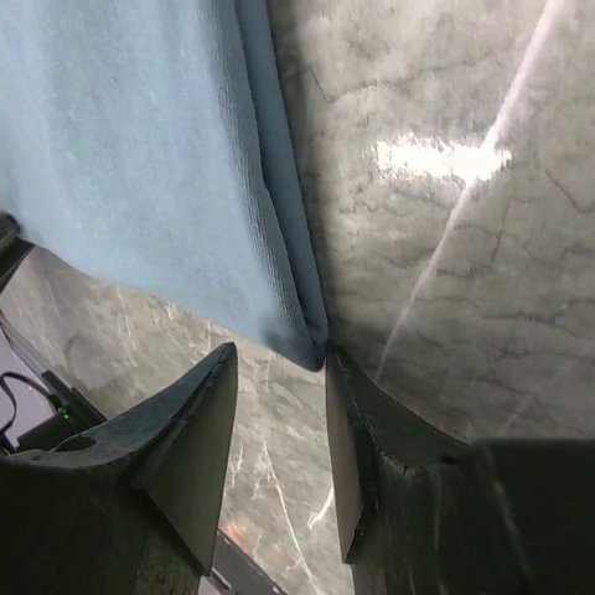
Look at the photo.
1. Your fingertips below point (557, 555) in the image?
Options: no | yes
no
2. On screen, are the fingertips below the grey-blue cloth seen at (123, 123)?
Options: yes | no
yes
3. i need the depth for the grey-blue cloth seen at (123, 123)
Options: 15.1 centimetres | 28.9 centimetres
15.1 centimetres
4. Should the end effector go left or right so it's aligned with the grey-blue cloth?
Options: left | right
left
